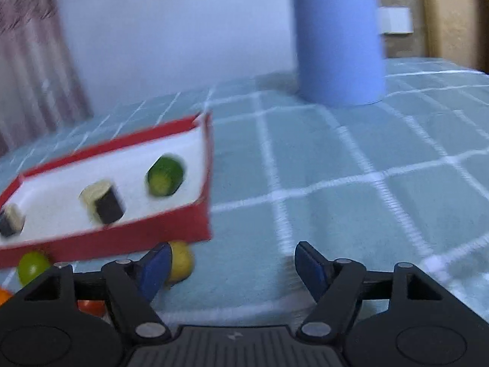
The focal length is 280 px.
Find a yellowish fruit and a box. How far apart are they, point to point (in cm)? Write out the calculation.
Yellowish fruit: at (181, 260), depth ≈ 16.9 cm
Box: at (86, 241), depth ≈ 19.4 cm
Gap across the image ≈ 8.1 cm
Depth gap = 19.4 - 16.9 = 2.5 cm
Distance = √(gap across the image² + depth gap²) = √(8.1² + 2.5²) = 8.5 cm
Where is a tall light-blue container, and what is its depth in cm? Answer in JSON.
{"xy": [339, 30], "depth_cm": 32.5}
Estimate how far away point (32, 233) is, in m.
0.261
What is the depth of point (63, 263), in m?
0.206
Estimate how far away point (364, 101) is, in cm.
36.3
